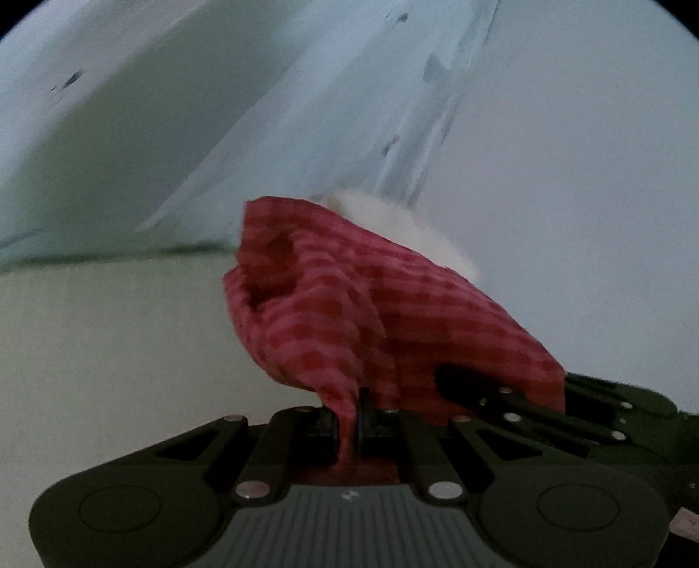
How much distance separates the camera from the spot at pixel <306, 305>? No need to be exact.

0.14m

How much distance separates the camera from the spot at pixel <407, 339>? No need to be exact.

0.15m

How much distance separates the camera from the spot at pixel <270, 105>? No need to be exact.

0.39m

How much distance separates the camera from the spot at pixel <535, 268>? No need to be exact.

0.43m

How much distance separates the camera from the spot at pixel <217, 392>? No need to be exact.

0.35m

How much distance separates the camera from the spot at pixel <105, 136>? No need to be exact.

0.29m

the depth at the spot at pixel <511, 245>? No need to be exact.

0.46m

